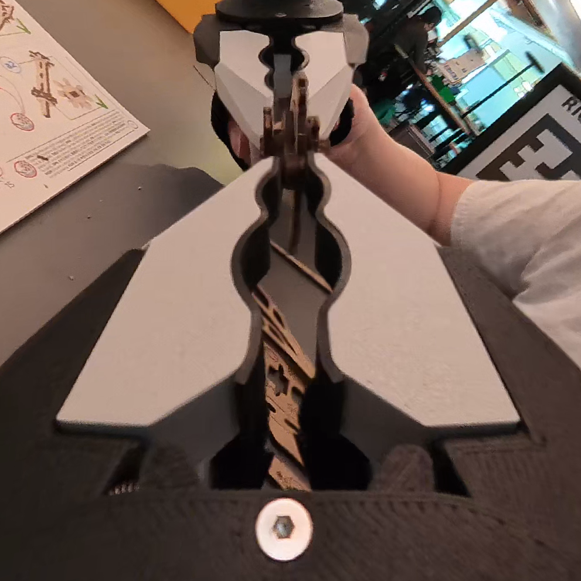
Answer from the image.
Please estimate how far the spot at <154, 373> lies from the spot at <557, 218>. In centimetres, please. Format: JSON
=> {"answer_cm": 41.5}
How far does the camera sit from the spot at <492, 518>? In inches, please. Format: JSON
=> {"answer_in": 2.2}
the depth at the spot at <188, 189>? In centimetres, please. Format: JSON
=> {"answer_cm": 27.3}
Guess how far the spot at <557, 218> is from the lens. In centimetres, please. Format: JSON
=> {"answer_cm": 39.7}
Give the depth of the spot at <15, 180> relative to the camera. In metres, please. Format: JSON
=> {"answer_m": 0.181}
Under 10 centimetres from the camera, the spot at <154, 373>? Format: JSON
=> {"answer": true}
